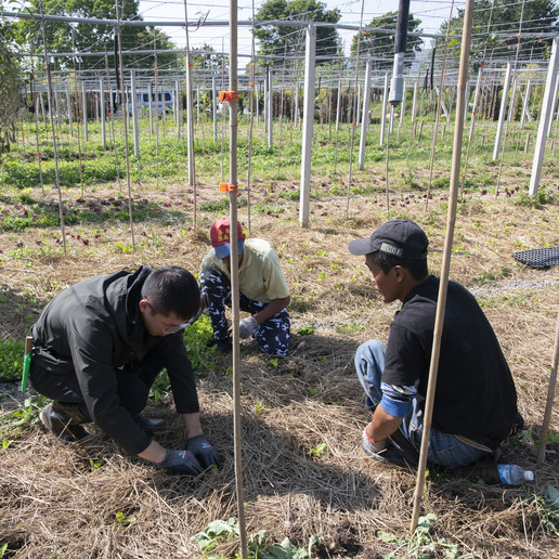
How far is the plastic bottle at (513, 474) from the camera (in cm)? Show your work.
Opposite edges: (498, 473), (534, 476)
Physical size ≈ 16.3 cm
Size in the image = √((534 - 498)² + (476 - 473)²) = 36 px
Focal length ≈ 520 px
Depth = focal length × physical size / size in the image = 520 × 16.3 / 36 = 235.4 cm
